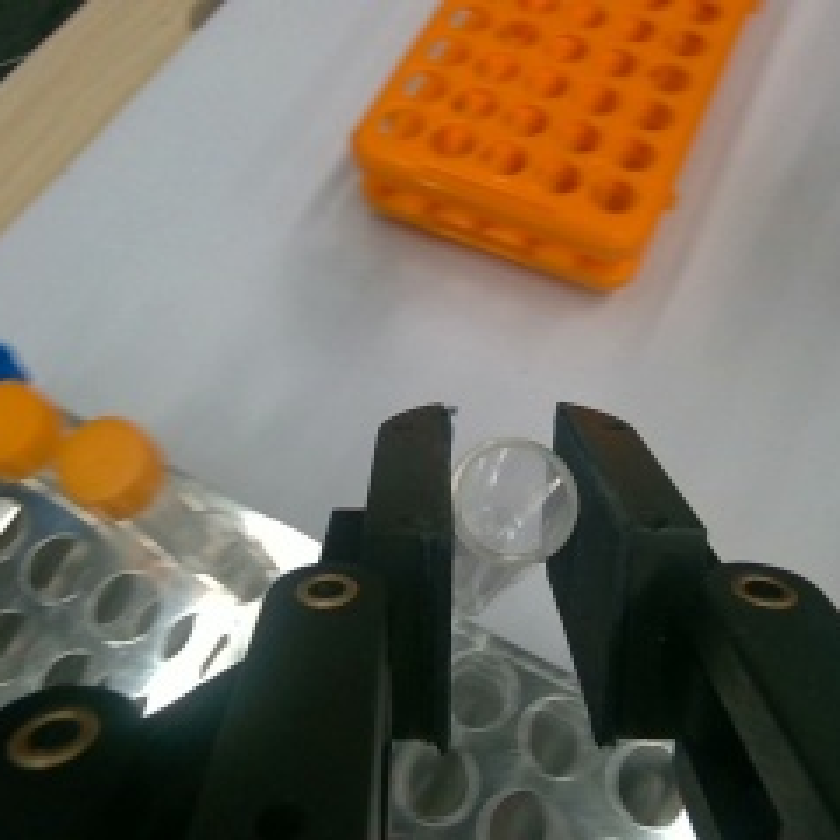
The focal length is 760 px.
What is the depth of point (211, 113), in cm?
37.7
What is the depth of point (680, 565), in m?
0.077
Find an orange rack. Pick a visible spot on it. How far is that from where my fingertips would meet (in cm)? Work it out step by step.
Where the fingertips would meet: at (495, 470), depth ≈ 11.4 cm
Orange rack: at (547, 134), depth ≈ 29.9 cm
Forward = object depth - fingertip depth = 29.9 - 11.4 = 18.5 cm
Right of the fingertips ≈ 3.6 cm
Down from the fingertips ≈ -12.0 cm
Total distance = sqrt(forward^2 + right^2 + down^2) = sqrt(18.5^2 + 3.6^2 + (-12.0)^2) = 22.3 cm
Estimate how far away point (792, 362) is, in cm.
30.8
